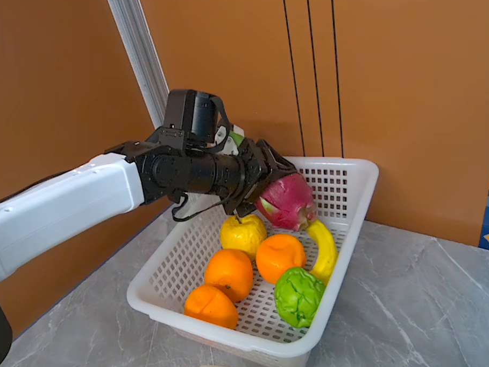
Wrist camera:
[request] If a flashlight at the dragon fruit at x=286, y=206 were aimed straight at the orange fruit at x=211, y=307, which way across the photo would its beam point, left or right?
[reply] left
[request] An instruction says 'move ___ from the orange fruit at x=211, y=307 to reach the dragon fruit at x=286, y=206' in the camera's view. Which word would make it wrong, right or left?
[reply] left
[request] If the photo is cropped starting at the lower edge, would the orange fruit at x=211, y=307 be removed before the dragon fruit at x=286, y=206?
[reply] yes
